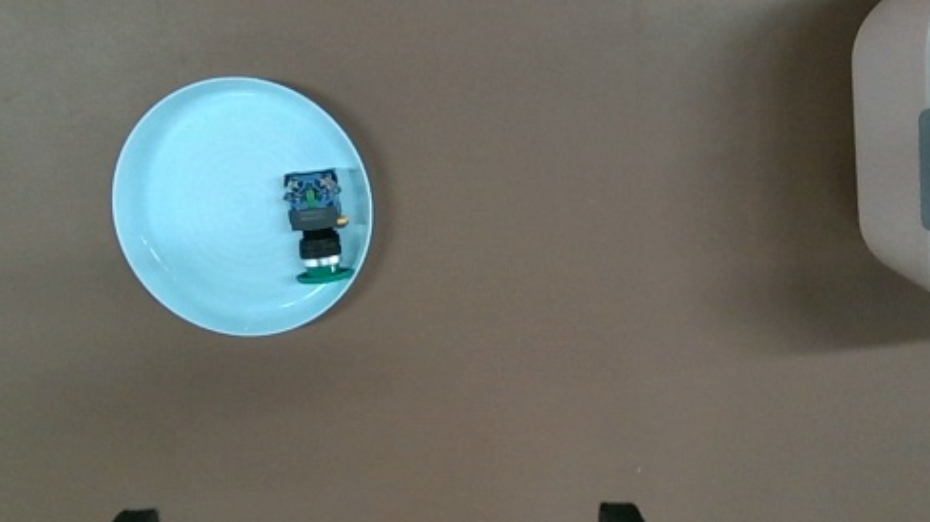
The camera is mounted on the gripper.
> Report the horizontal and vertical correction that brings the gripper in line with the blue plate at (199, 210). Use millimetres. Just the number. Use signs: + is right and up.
[-158, +50]
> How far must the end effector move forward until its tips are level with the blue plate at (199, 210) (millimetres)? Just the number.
377
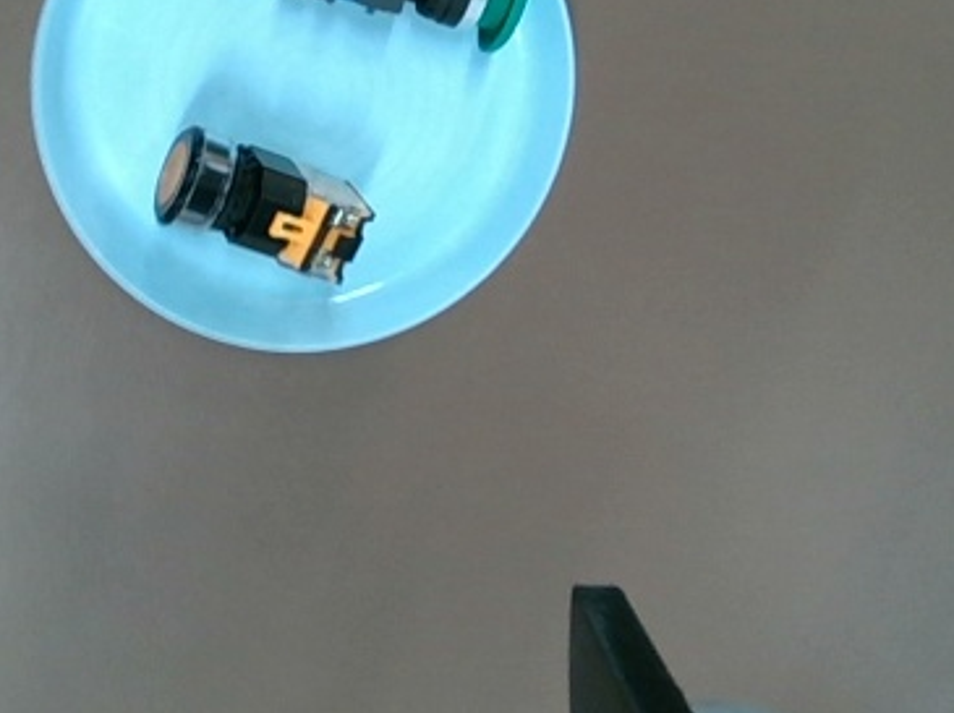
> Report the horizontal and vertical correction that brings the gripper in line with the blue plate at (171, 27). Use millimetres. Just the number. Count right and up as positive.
[-47, +114]
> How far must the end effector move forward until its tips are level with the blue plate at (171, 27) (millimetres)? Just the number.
188
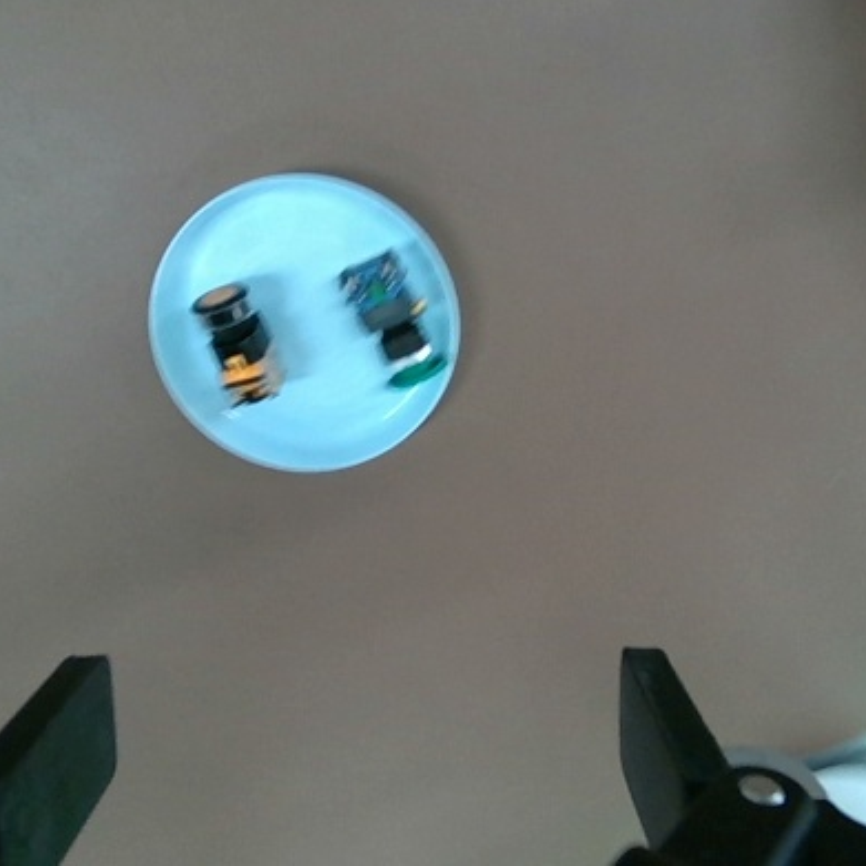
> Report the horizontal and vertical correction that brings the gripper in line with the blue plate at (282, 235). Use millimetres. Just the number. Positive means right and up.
[-76, +96]
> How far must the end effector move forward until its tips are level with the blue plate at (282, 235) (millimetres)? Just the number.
359
